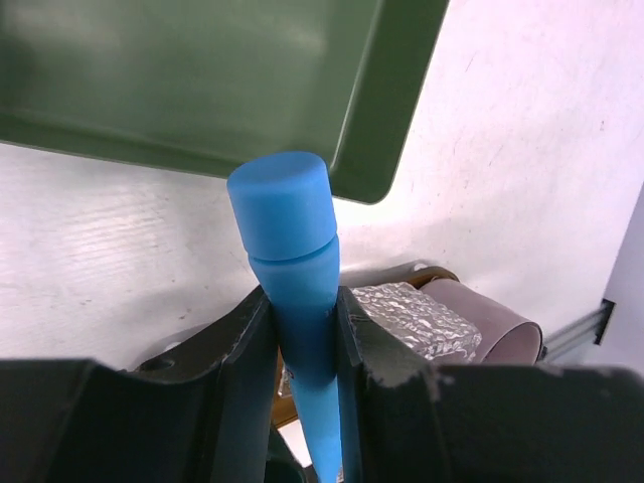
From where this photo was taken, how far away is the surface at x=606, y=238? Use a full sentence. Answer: The camera sees the surface at x=606, y=238 at a depth of 0.599 m.
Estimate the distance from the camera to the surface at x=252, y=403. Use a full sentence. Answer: The camera sees the surface at x=252, y=403 at a depth of 0.094 m.
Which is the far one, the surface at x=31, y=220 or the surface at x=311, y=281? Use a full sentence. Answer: Comparing the surface at x=31, y=220 with the surface at x=311, y=281, the object at greater depth is the surface at x=31, y=220.
